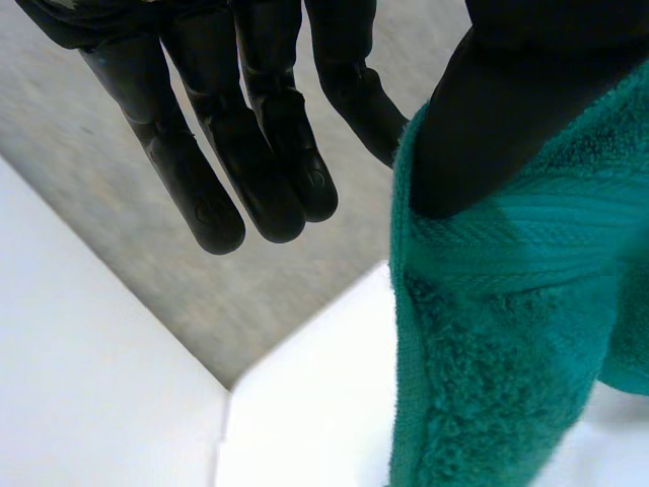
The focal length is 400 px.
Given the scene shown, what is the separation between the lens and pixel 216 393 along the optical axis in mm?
661

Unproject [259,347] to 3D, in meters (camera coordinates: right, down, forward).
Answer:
(-0.120, 0.182, 0.719)

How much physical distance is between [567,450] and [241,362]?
56.6cm

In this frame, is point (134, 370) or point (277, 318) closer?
point (134, 370)

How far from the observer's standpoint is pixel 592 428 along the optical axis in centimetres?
25.0

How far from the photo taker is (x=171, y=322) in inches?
27.02

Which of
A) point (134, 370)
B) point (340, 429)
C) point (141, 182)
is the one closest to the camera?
point (340, 429)

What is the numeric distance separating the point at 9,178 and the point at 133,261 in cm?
20.8

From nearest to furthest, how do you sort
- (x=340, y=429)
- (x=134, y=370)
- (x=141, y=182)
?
(x=340, y=429), (x=134, y=370), (x=141, y=182)

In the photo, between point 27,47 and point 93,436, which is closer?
point 93,436

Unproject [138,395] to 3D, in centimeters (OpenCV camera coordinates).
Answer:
(-24.1, 19.1, 50.9)

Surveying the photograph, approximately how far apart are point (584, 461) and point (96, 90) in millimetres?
726

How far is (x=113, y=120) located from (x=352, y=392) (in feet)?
1.762

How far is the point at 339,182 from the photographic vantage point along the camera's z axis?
0.690m

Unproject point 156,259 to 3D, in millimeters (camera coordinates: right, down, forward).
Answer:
(-282, 20, 663)

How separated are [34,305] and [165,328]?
0.231 metres

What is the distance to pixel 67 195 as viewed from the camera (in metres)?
0.623

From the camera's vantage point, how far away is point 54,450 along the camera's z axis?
0.373 metres

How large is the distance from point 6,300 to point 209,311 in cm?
29.8

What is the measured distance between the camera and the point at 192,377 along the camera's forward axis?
63.4cm

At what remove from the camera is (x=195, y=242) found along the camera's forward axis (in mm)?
668

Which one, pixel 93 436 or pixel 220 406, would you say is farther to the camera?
pixel 220 406

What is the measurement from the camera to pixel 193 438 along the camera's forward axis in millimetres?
535
